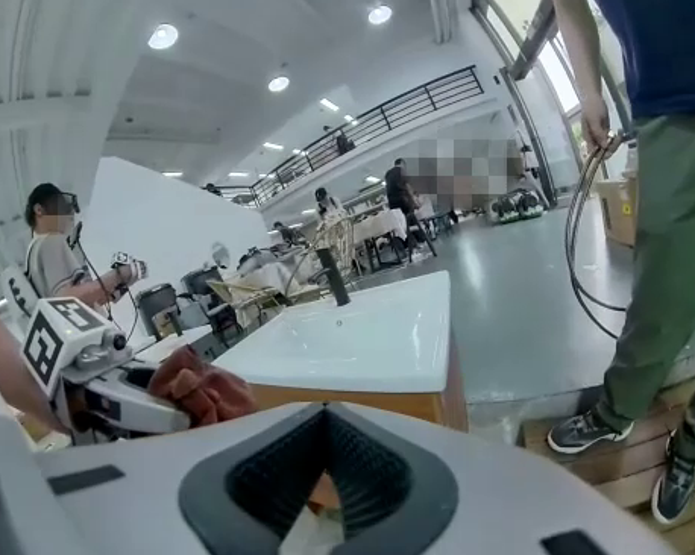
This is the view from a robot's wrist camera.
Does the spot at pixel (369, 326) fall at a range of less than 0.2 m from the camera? no
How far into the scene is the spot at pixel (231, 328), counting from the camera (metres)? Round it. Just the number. 2.7
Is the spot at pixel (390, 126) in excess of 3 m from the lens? yes
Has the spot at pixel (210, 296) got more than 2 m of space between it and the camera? yes
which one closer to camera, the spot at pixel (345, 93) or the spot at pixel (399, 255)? spot at pixel (399, 255)
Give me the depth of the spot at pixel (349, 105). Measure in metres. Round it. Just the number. 5.4
